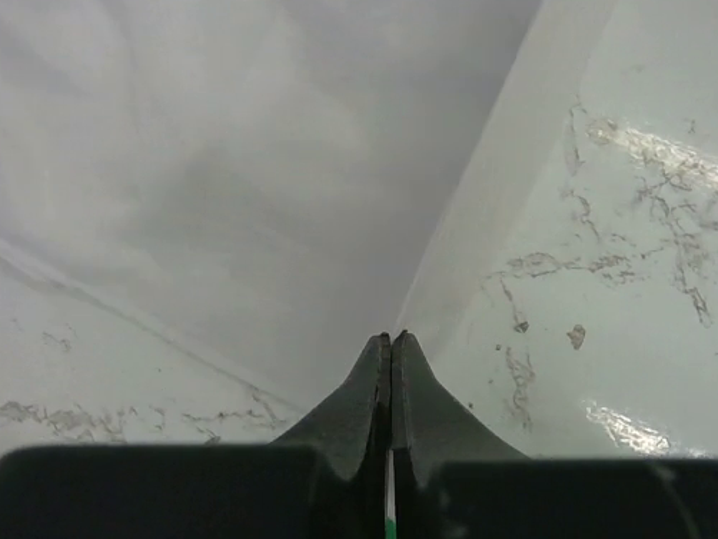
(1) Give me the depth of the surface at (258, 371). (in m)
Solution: 0.285 m
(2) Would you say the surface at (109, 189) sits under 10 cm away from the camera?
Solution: nope
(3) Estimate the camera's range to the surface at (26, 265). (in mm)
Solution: 315 mm
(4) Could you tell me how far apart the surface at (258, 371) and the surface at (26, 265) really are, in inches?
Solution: 5.6 in
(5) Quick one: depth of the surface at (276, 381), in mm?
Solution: 283 mm
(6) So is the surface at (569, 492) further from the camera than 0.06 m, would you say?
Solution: nope
